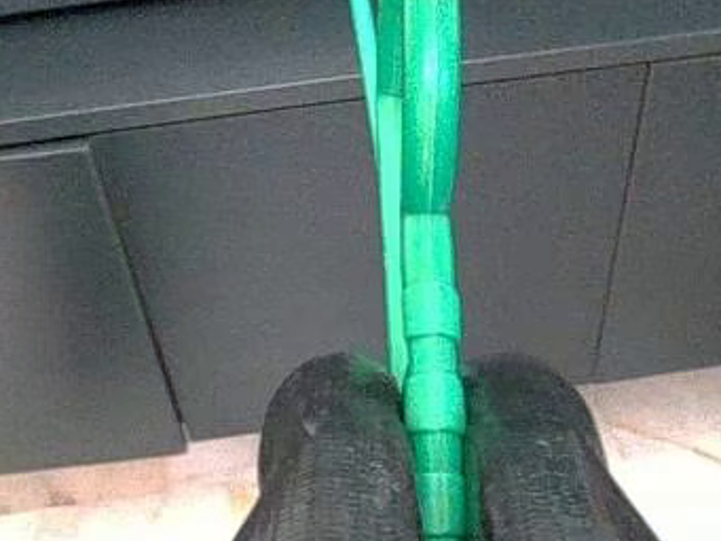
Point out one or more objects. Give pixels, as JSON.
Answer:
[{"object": "green hanger", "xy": [417, 235]}]

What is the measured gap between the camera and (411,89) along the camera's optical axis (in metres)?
0.095

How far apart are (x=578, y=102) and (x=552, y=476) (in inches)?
22.76

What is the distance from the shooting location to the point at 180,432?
0.786 metres

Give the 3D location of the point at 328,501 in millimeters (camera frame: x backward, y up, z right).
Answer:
(-65, -18, -2)

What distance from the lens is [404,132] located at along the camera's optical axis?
95 mm

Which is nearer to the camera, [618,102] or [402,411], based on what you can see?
[402,411]

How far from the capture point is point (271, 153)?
0.607 metres

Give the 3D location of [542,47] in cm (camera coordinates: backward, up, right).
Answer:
(-59.6, 15.0, 12.3)

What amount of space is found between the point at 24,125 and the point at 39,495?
2.024ft

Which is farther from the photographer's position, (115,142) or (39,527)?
(39,527)

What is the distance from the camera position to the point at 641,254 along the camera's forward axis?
2.367ft

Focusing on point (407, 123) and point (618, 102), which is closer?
point (407, 123)

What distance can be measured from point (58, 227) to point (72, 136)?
0.072 metres

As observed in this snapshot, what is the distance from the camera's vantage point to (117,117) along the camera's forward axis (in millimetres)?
582

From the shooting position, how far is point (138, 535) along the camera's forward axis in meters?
0.984

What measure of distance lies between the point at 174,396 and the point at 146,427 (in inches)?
1.73

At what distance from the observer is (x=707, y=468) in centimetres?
100.6
